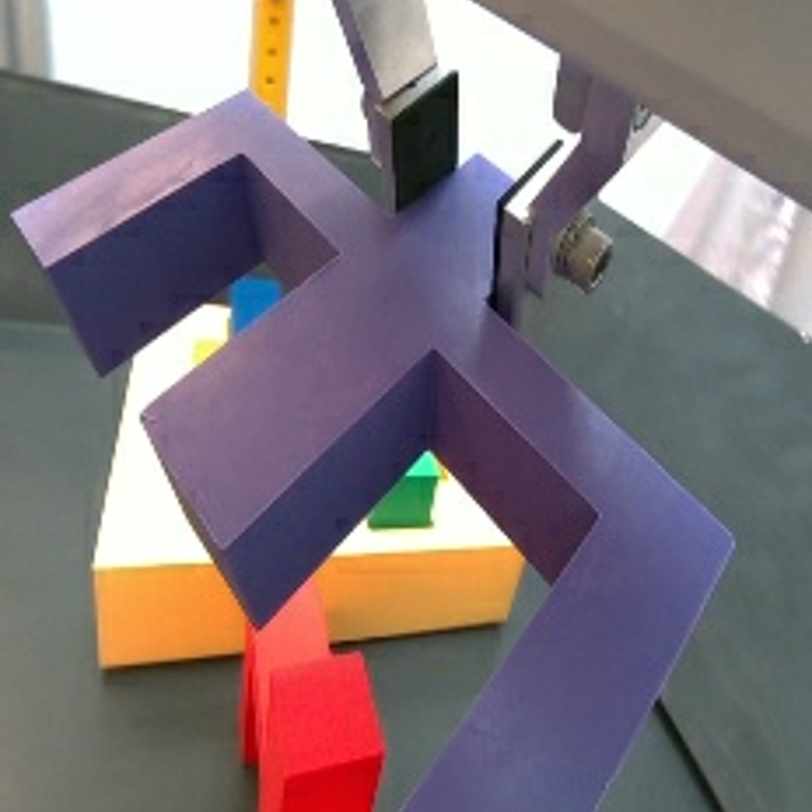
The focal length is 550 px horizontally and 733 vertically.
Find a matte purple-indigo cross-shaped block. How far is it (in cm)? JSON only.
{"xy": [383, 348], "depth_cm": 11.8}
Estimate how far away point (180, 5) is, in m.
0.52
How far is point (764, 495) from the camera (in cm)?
35.3
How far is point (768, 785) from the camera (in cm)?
28.5
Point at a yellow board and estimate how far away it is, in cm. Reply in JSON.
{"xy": [159, 596], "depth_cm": 26.1}
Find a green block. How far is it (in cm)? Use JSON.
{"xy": [407, 505], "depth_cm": 30.9}
